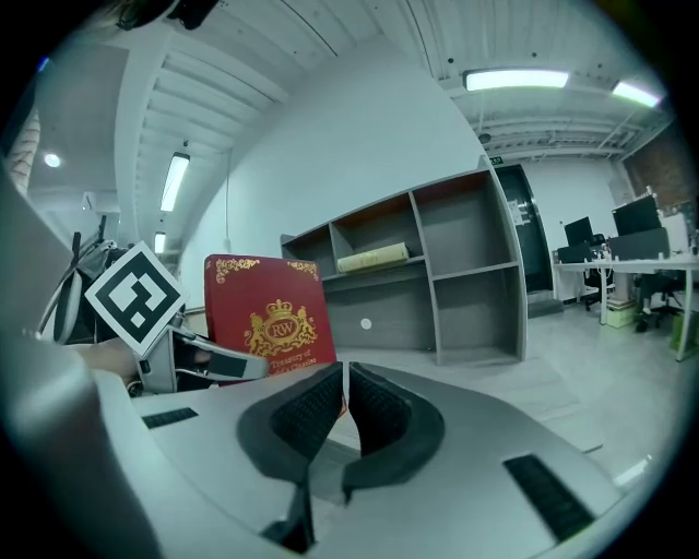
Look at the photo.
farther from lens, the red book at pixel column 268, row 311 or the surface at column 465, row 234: the surface at column 465, row 234
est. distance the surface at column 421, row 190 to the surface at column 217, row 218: 209.2 cm
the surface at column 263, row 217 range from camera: 106.5 cm
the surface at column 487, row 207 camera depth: 43.7 cm
